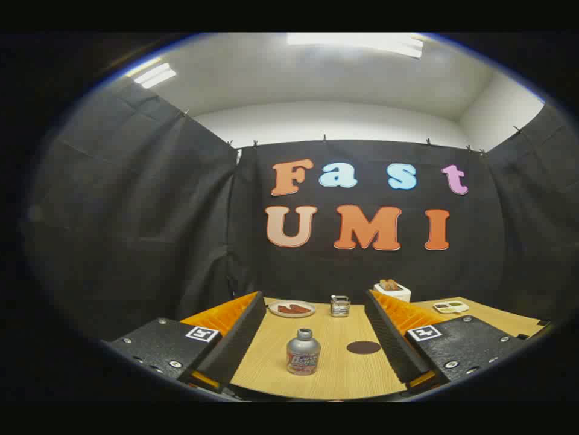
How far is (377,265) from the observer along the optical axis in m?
0.984

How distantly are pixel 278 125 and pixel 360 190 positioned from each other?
1156 mm

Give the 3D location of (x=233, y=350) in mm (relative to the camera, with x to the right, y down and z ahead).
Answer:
(-33, 81, 81)

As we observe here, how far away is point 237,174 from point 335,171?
2.200ft

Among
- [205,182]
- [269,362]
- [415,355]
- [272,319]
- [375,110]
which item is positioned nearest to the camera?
[415,355]

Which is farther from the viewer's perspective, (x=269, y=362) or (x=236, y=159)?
(x=236, y=159)

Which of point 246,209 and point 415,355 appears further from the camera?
point 246,209

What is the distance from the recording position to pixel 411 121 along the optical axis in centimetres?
144.9

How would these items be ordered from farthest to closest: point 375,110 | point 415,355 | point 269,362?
1. point 375,110
2. point 269,362
3. point 415,355

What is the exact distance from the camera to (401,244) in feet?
3.145

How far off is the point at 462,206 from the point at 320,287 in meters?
1.052

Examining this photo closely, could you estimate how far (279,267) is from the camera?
1170 mm

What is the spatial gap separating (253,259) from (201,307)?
495mm

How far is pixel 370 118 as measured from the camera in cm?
153.6

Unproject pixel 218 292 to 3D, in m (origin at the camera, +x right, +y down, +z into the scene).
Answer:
(-0.459, 0.529, 1.112)

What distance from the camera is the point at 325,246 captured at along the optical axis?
1.103m

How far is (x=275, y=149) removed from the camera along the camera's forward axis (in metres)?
1.332

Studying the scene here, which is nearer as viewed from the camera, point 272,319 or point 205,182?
point 272,319

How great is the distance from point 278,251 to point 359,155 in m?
0.862

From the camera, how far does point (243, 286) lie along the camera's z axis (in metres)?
1.182

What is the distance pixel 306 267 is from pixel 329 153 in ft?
2.765

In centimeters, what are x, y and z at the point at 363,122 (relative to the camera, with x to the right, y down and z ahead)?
(65.7, -101.1, 153.4)

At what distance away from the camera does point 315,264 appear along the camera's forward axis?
3.618 ft
